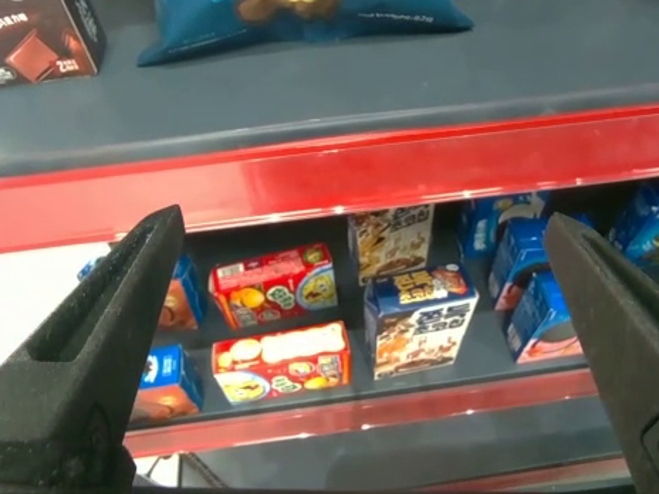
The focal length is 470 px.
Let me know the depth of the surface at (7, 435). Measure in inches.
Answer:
2.5
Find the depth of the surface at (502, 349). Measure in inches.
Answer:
24.0
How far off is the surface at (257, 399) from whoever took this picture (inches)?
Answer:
22.5
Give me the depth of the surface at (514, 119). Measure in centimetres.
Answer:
24.7
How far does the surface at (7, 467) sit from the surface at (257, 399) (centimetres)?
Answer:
53.6
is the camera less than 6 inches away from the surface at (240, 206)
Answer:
no
